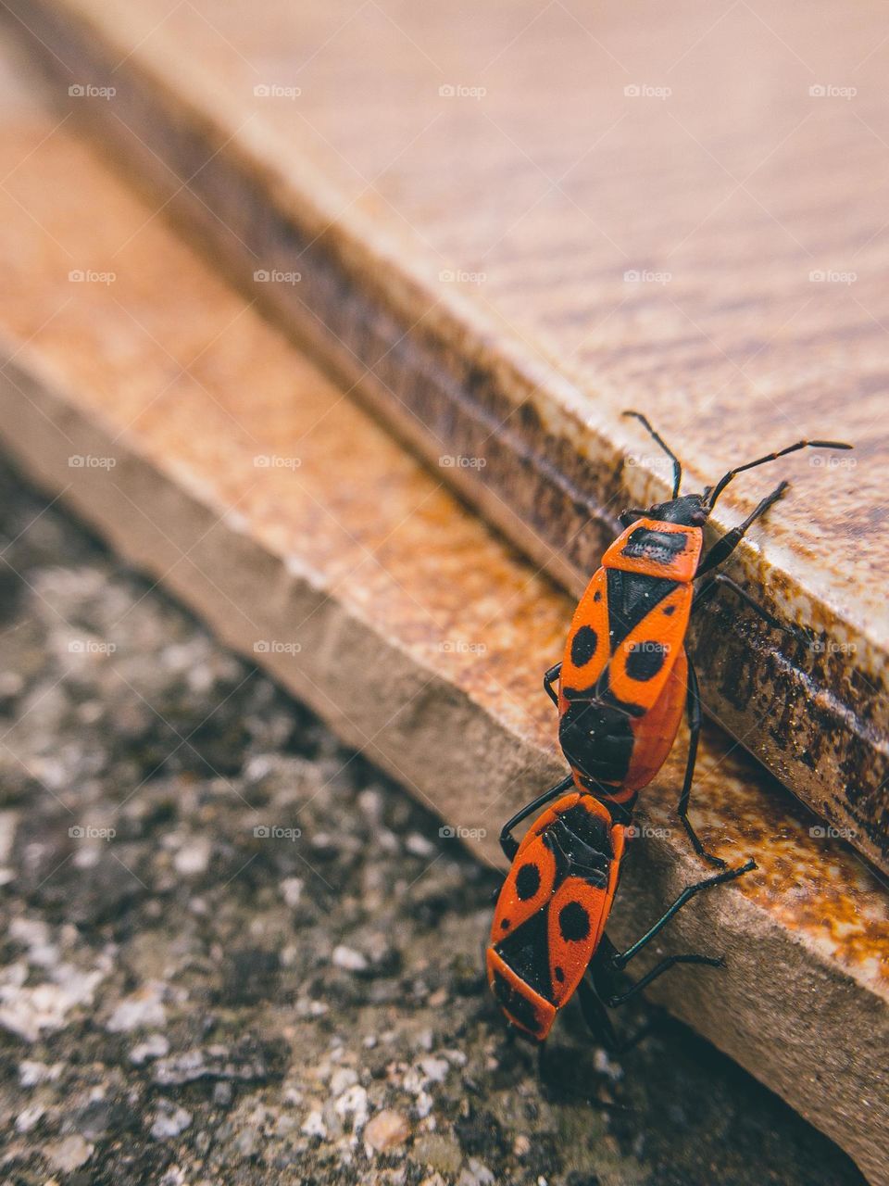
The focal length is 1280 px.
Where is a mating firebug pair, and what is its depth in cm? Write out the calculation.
Location: (614, 758)
Endpoints: (533, 1038), (676, 460)
Span in the image = √((676 - 533)² + (1038 - 460)²) = 595 px
True span ≈ 1.9 cm
Depth = focal length × true span / span in the image = 1280 × 1.9 / 595 = 4.1 cm
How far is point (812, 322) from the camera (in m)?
0.051
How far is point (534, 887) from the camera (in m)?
0.042
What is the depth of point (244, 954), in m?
0.046
